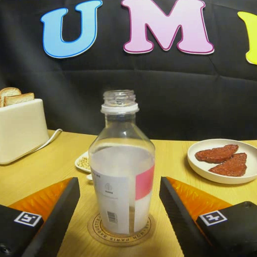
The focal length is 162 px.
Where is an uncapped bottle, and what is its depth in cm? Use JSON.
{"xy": [123, 167], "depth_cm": 11.0}
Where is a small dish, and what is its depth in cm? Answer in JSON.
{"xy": [83, 162], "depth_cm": 32.1}
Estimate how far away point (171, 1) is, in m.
0.466
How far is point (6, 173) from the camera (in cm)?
29.3
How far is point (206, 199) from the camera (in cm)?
8.9
